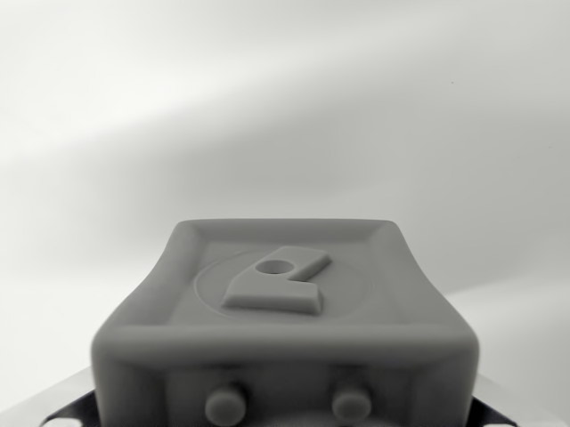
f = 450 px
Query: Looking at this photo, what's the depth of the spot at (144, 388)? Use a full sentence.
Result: The estimated depth of the spot at (144, 388) from the camera is 6.9 centimetres.
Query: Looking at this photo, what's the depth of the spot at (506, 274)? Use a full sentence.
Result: The estimated depth of the spot at (506, 274) from the camera is 15.6 centimetres.
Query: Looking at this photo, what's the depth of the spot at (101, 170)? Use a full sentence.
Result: The estimated depth of the spot at (101, 170) from the camera is 14.7 centimetres.
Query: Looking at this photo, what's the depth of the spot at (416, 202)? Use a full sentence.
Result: The estimated depth of the spot at (416, 202) from the camera is 14.9 centimetres.
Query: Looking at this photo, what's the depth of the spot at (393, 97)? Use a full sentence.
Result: The estimated depth of the spot at (393, 97) from the camera is 14.0 centimetres.
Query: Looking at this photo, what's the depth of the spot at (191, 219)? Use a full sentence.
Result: The estimated depth of the spot at (191, 219) from the camera is 15.1 centimetres.
